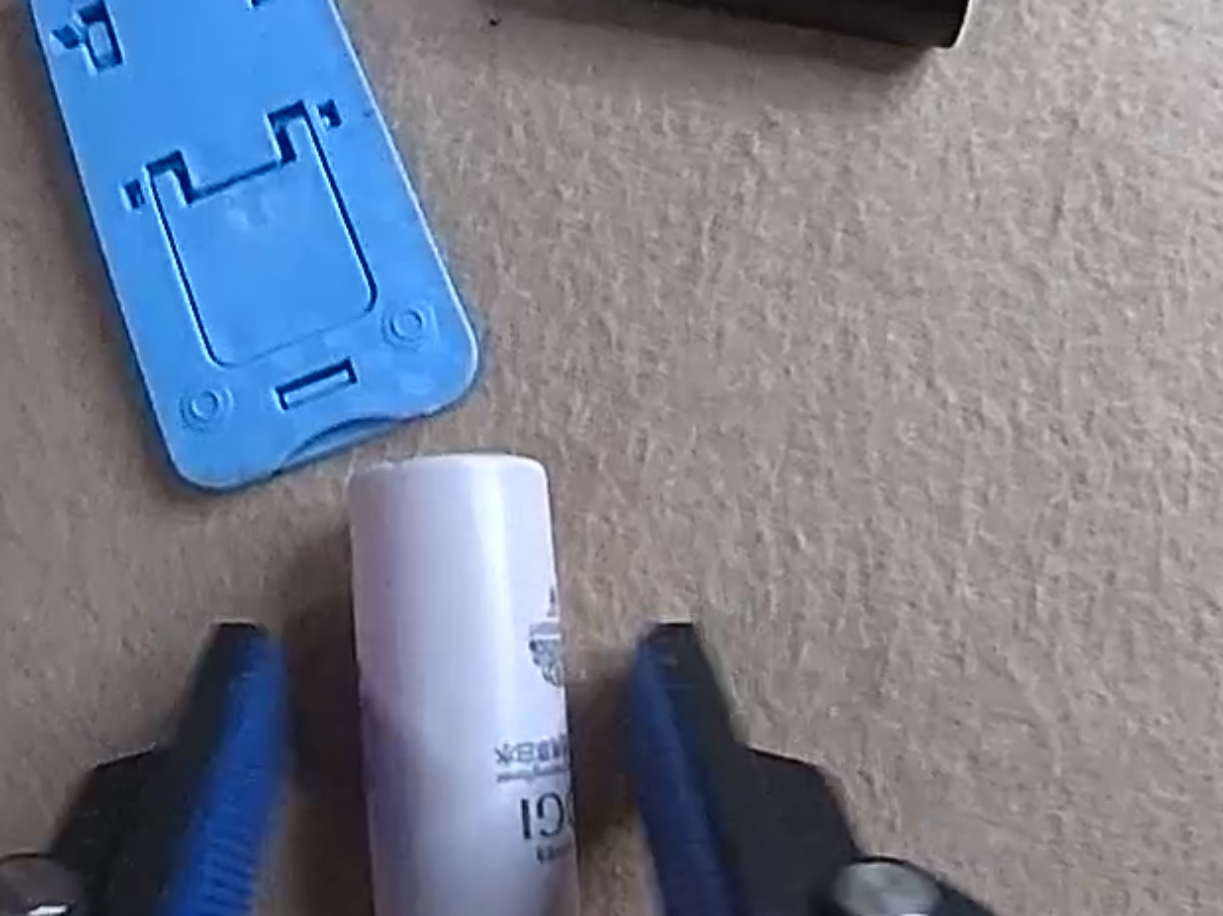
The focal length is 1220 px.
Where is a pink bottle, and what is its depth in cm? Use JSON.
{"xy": [458, 752], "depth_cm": 10.8}
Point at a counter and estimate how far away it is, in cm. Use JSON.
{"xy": [1140, 357], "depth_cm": 13.2}
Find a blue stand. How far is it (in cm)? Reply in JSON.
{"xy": [244, 169], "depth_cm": 14.1}
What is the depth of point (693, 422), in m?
0.135
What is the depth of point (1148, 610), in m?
0.124
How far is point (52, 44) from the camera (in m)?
0.146
